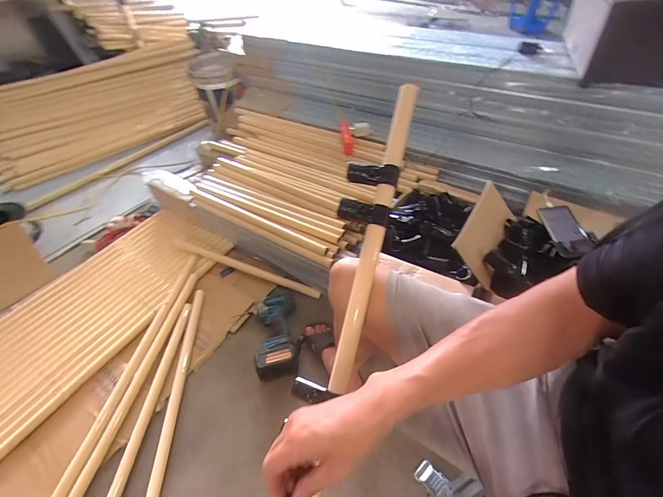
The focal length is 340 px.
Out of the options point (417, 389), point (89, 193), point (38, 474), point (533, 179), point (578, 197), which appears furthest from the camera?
point (89, 193)

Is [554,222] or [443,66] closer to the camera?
[554,222]

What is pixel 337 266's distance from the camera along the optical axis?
553mm

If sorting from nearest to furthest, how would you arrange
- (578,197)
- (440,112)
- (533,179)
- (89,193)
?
1. (578,197)
2. (533,179)
3. (440,112)
4. (89,193)

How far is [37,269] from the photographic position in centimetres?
127.4

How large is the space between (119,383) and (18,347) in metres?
0.332

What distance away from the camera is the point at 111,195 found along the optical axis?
60.43 inches

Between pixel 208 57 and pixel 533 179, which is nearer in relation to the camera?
pixel 533 179

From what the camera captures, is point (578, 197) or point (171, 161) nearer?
point (578, 197)

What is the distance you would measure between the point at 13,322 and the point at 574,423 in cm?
138.5

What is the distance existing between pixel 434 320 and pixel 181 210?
47.31 inches

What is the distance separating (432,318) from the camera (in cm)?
47.9

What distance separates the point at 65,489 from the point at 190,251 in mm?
709

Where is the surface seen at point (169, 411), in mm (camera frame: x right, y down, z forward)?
(-416, 420, 872)

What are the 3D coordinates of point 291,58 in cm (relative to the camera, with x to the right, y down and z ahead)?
(-17.9, -84.3, 150.0)

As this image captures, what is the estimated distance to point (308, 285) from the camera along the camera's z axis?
110.5cm

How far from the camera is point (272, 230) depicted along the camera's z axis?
107.0 centimetres

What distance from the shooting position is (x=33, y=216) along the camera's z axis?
4.464 feet

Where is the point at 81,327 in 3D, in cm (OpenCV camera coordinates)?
(-74.4, 23.5, 100.8)

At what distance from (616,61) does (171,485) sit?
159.5cm

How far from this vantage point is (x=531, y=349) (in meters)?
0.347

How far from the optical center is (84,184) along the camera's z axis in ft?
5.005

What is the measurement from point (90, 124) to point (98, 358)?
141.3cm
